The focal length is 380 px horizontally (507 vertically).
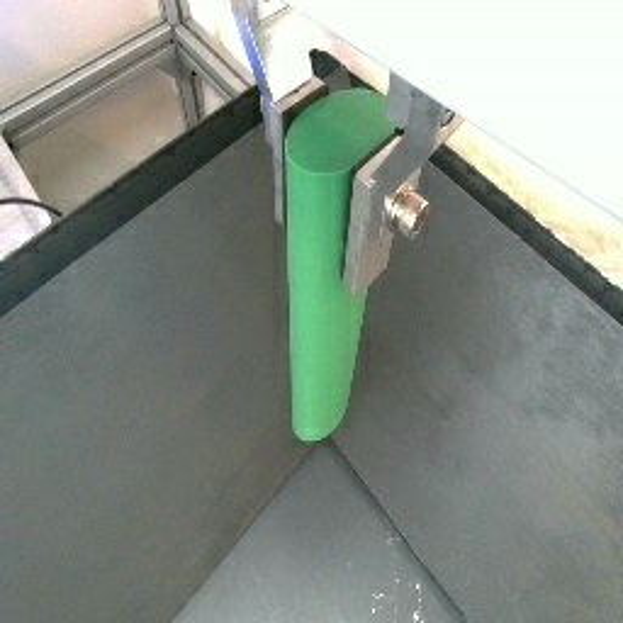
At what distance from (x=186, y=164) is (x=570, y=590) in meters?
0.384

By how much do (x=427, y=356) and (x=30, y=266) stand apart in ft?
1.009

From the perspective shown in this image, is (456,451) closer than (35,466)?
No

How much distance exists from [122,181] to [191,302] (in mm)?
95

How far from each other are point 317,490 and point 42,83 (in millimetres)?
648

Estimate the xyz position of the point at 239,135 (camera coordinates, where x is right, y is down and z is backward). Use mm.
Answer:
(-60, -125, -355)

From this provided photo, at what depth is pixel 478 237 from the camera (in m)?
0.292

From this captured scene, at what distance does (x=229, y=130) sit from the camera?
347 millimetres

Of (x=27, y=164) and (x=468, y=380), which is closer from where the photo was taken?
(x=468, y=380)

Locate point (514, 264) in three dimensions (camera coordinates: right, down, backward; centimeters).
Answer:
(15.5, -2.8, -28.0)

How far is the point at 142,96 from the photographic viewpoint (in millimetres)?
753

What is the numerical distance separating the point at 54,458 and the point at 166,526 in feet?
0.289

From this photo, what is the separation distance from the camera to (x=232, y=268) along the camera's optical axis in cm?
29.6

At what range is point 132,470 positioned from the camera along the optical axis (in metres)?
0.272

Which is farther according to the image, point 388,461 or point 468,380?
point 388,461

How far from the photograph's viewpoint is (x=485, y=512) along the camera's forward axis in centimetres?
29.1

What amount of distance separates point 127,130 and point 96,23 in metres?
0.164

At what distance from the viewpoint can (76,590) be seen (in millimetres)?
260

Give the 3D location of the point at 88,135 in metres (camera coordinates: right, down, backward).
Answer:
(-0.418, -0.261, -0.733)

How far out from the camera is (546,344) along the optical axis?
0.270 m

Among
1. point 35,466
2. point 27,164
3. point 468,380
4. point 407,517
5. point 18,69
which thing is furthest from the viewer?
point 27,164

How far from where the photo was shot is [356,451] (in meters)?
0.343

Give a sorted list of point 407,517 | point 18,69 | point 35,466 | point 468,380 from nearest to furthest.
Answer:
point 35,466 → point 468,380 → point 407,517 → point 18,69
